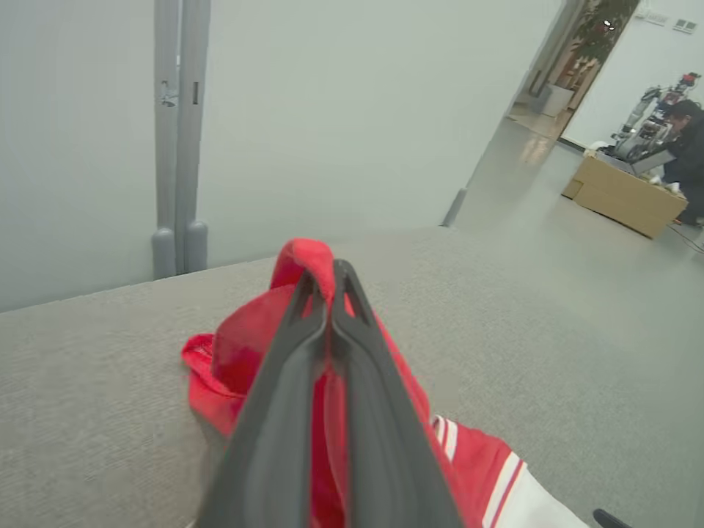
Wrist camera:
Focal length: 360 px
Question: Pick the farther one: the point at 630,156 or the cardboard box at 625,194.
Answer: point at 630,156

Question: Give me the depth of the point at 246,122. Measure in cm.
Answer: 61.1

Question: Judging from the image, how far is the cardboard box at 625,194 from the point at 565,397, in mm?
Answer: 2459

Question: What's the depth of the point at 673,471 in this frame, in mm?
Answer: 417

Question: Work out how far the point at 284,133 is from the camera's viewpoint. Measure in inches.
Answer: 26.6

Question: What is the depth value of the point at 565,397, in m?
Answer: 0.429

